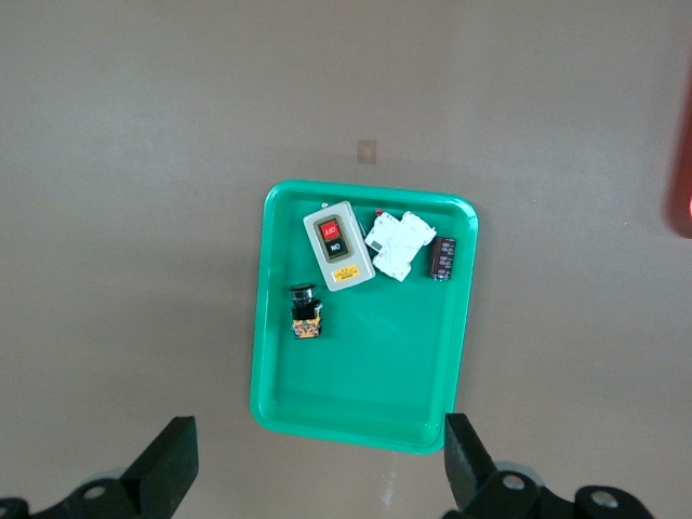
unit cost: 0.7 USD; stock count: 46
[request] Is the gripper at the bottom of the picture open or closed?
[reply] Open, with its fingers wide apart
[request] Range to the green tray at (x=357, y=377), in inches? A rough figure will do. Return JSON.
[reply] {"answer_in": 22}
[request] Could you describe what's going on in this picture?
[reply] A green tray holding a few electrical-looking parts sits on a plain greyish-brown surface, seen from above. Inside are a grey switch box with red and black buttons, a white plastic part, a dark cylinder and a small black component. Two black gripper fingers reach in from the bottom corners, and something red is partly visible at the right edge.
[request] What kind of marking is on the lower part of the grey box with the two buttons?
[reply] A yellow label with dark print
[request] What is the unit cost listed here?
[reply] 0.7 USD
